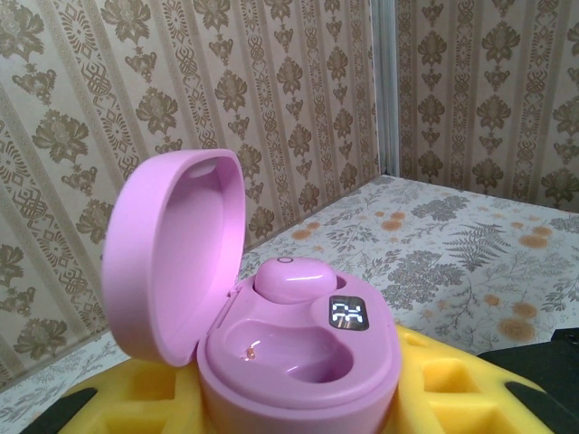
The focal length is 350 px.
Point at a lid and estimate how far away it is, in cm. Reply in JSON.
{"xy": [173, 254], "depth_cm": 7.6}
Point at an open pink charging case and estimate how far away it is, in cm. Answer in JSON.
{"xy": [298, 363], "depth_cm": 7.0}
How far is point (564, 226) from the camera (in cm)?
60.6
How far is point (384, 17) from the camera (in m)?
0.804
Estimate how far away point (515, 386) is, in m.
0.063
